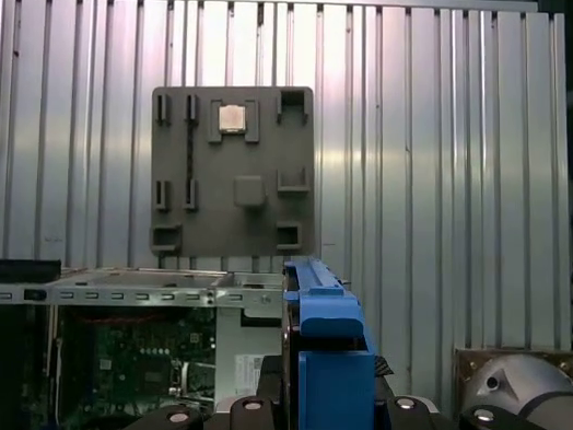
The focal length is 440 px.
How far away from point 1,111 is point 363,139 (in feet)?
1.56

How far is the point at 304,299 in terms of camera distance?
0.13 meters

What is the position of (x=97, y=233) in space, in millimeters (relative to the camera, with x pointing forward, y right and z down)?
(558, -242, 24)

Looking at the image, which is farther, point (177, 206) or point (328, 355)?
point (177, 206)

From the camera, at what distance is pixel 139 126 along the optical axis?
56.5 cm

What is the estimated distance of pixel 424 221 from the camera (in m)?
0.56

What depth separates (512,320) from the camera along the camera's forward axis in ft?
1.84

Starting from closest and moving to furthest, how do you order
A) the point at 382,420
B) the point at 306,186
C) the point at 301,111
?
the point at 382,420 < the point at 306,186 < the point at 301,111

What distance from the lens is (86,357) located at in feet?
1.70

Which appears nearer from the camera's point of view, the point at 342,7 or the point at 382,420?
the point at 382,420

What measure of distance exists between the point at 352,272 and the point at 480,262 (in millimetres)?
170

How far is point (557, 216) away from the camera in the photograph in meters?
0.57

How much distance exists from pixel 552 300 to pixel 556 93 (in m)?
0.28

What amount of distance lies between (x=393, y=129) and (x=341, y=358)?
493mm

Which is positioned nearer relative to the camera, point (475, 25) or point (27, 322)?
point (27, 322)

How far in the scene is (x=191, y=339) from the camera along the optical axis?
0.53 m

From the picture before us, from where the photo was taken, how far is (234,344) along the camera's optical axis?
398mm

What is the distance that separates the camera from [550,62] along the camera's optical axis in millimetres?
579

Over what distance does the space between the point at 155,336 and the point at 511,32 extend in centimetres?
61.7

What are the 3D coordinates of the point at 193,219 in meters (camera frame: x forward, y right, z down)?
(0.552, -0.118, 0.006)

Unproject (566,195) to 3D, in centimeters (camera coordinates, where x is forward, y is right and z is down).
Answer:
(56.9, 37.6, -2.6)

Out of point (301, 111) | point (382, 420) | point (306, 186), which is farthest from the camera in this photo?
point (301, 111)

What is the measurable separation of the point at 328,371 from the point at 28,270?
384 mm
